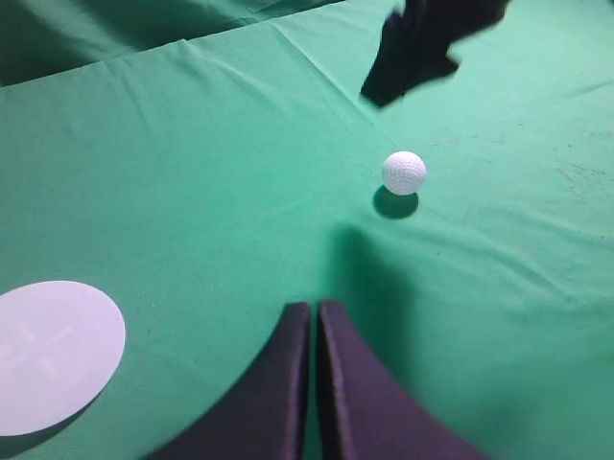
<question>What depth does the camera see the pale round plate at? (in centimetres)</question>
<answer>Its depth is about 35.0 cm.</answer>
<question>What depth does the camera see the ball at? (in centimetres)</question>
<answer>Its depth is about 41.6 cm.</answer>
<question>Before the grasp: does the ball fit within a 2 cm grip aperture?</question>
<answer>No</answer>
